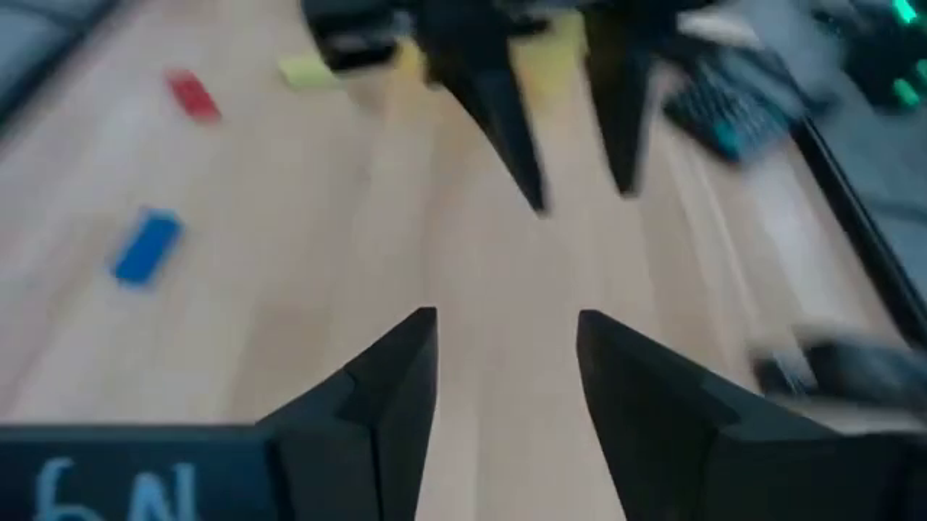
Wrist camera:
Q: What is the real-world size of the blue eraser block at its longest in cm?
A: 5.1
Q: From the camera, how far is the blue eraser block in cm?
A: 28.2
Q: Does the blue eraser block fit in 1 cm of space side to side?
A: No.
